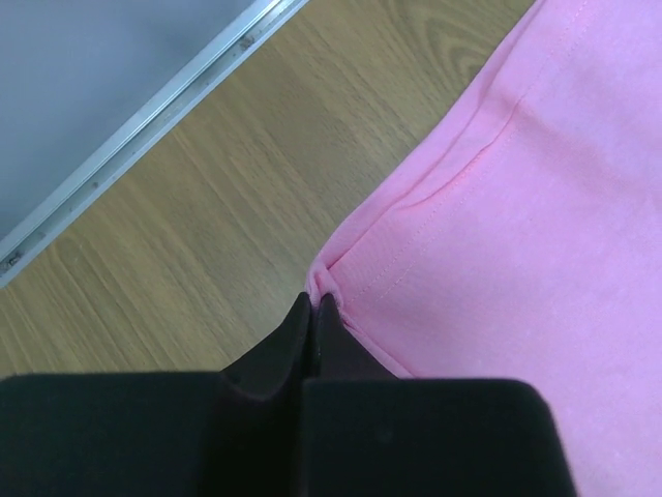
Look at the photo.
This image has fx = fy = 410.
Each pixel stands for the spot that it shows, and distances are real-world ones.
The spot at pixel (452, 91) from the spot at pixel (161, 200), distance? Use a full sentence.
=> From the spot at pixel (452, 91) to the spot at pixel (161, 200) it is 0.150 m.
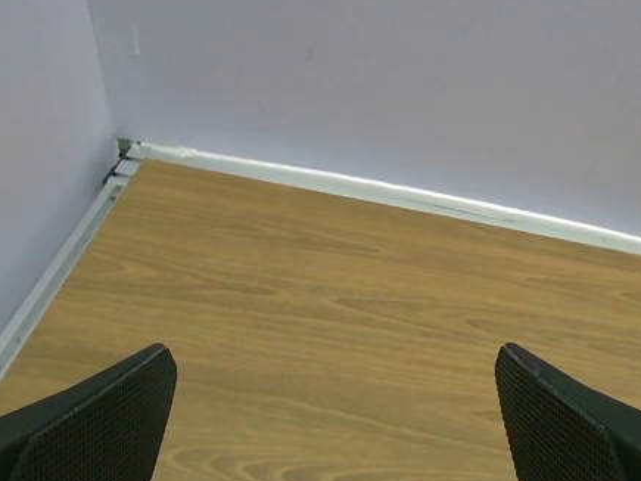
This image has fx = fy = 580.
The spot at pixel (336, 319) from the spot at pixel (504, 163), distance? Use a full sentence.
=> From the spot at pixel (336, 319) to the spot at pixel (504, 163) it is 0.257 m.
